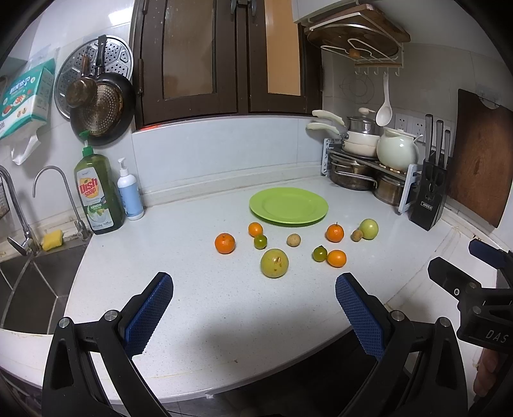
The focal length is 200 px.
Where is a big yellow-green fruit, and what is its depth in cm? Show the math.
Location: (274, 263)
Edge pixels: (274, 248), (274, 278)
Span in the image = 278 − 248 = 30 px
Actual span ≈ 5.0 cm
Distance from the camera = focal length × actual span ÷ span in the image = 200 × 5.0 ÷ 30 = 33.3 cm
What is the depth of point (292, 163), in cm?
75.6
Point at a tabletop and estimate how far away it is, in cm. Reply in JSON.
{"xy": [199, 298], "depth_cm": 29.1}
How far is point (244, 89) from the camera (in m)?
0.606
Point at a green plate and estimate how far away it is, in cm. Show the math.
Location: (289, 205)
Edge pixels: (249, 204), (328, 208)
Span in the image = √((328 − 249)² + (208 − 204)²) = 79 px
Actual span ≈ 21.9 cm
Distance from the camera = focal length × actual span ÷ span in the image = 200 × 21.9 ÷ 79 = 55.4 cm
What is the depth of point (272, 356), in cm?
20.7
